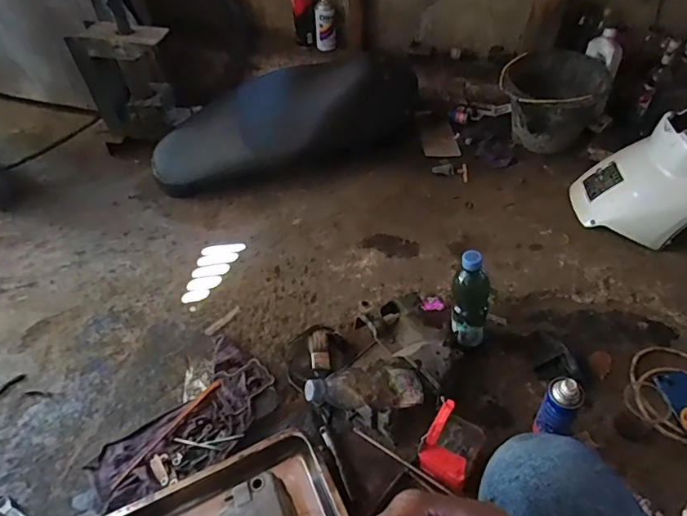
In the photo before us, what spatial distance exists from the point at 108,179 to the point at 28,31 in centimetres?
56.2

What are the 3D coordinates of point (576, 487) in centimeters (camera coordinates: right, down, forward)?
(17.2, 17.0, 33.3)

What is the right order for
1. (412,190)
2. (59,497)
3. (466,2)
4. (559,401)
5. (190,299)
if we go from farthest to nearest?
(466,2) > (412,190) > (190,299) > (59,497) > (559,401)

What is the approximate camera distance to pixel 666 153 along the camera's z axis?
3.152ft

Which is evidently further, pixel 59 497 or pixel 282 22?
pixel 282 22

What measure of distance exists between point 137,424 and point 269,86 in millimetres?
868

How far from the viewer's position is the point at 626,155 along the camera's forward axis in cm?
106.3

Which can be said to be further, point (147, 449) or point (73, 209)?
point (73, 209)

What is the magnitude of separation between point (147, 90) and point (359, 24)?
2.188 ft

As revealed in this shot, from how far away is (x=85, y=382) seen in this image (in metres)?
0.997

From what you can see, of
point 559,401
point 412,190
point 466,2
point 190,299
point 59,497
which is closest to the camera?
point 559,401

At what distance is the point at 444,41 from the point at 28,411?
4.696 ft

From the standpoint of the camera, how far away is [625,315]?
932 millimetres

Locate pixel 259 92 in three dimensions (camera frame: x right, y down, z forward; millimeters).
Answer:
(-216, -439, 1322)

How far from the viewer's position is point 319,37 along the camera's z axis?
5.038ft

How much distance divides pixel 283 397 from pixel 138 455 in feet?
0.822

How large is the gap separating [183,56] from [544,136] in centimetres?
116.1

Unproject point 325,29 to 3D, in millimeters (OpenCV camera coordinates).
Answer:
(-48, -708, 1511)

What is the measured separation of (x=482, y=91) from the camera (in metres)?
1.483

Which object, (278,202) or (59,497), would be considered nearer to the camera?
(59,497)

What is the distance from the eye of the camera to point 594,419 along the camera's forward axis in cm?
77.6

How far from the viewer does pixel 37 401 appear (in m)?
0.976

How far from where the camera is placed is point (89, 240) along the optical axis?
130.6 cm
